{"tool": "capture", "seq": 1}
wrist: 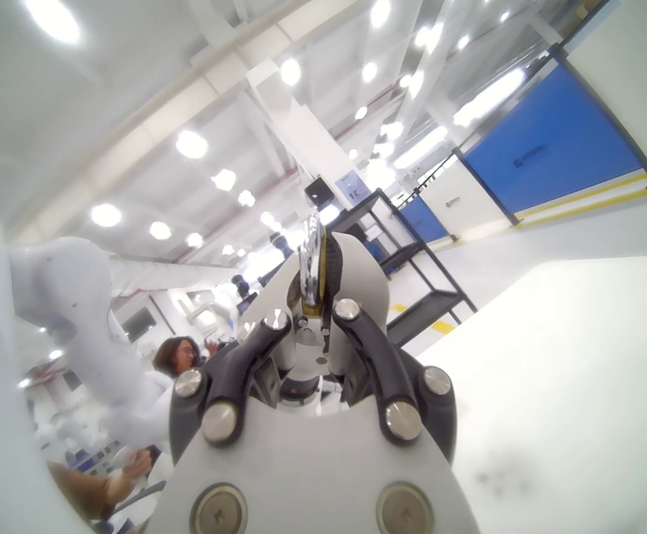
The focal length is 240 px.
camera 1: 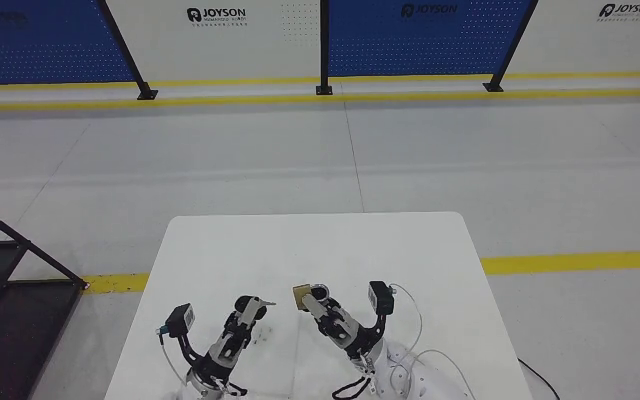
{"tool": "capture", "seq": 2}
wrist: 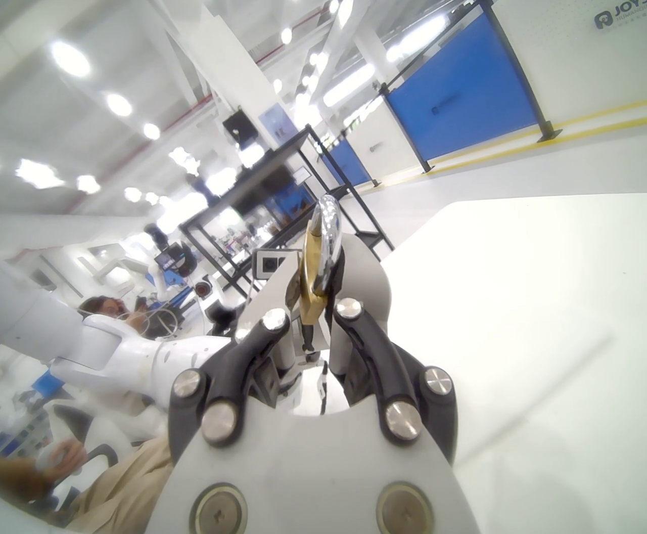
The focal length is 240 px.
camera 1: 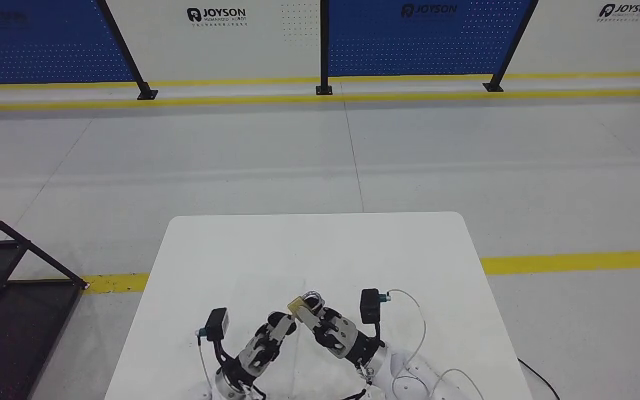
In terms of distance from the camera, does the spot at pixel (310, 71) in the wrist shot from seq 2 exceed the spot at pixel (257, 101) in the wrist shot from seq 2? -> Yes
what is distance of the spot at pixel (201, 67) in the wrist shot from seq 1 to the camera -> I'd estimate 2.47 m.
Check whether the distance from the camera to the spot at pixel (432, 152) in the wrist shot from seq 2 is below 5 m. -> Yes
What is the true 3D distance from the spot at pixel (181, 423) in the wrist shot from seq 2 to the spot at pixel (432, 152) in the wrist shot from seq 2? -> Straight line: 3.30 m.
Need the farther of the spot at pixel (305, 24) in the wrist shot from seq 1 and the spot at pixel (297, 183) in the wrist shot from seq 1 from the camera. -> That would be the spot at pixel (297, 183) in the wrist shot from seq 1.
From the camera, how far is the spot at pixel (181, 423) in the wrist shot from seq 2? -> 0.06 m from the camera.
